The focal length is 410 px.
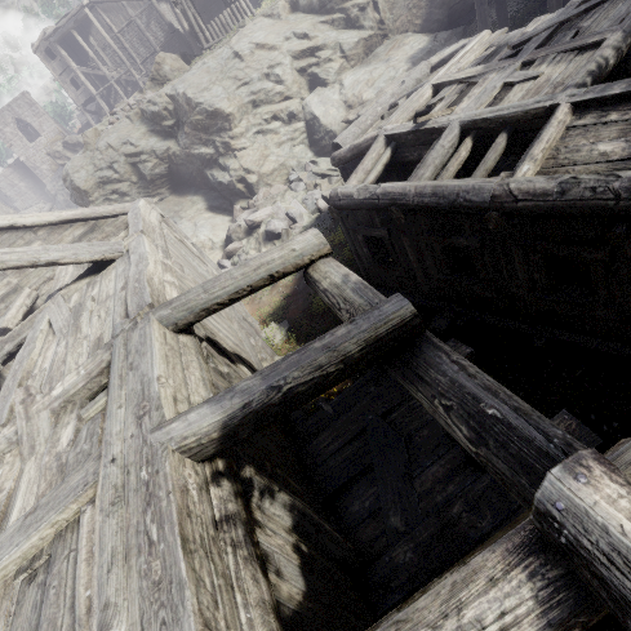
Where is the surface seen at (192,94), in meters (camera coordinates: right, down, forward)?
(-5.48, -9.80, 18.93)

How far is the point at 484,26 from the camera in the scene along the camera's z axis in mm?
16355

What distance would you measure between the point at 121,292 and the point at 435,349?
219 inches

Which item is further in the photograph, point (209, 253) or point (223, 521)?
point (209, 253)

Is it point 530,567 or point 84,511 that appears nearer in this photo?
point 530,567

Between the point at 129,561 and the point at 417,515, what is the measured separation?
344cm

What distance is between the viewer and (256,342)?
11.1 meters

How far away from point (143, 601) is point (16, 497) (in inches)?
116

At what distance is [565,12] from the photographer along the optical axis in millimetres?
9929

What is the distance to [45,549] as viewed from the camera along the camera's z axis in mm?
3275

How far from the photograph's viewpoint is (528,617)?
5.18ft

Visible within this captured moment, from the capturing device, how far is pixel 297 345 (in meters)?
12.3

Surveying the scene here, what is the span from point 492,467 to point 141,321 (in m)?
4.19

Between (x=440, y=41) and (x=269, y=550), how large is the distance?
2387cm

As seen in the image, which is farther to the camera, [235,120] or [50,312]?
[235,120]

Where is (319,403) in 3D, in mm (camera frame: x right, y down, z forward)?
(64, 1522, 7027)

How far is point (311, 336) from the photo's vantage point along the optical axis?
1222 centimetres

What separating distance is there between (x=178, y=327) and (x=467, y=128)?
7223 millimetres

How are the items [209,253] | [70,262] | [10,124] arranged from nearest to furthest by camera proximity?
[70,262], [209,253], [10,124]

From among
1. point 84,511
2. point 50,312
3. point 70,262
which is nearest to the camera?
point 84,511

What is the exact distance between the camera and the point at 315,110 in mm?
19308

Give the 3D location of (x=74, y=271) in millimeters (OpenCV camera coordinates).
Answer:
(-6122, -1090, 10473)

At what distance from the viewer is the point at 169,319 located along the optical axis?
201 inches
